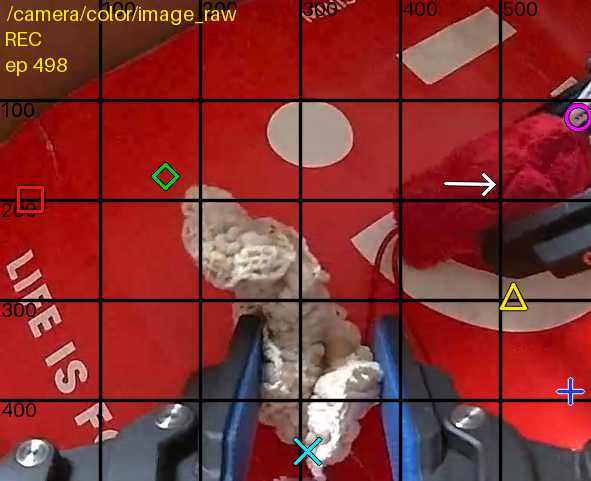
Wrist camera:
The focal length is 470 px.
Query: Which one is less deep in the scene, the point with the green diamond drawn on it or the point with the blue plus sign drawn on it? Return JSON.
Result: {"value": "point with the blue plus sign drawn on it"}
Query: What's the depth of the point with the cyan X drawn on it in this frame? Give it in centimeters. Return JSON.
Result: {"value_cm": 10.2}
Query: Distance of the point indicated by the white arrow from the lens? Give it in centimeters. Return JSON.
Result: {"value_cm": 12.8}
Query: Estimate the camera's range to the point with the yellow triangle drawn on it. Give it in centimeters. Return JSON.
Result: {"value_cm": 14.6}
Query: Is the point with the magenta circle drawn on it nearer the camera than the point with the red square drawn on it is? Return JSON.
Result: {"value": true}
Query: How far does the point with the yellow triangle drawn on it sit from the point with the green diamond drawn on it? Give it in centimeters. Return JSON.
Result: {"value_cm": 12.9}
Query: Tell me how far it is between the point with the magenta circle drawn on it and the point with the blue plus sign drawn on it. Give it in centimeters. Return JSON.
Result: {"value_cm": 9.1}
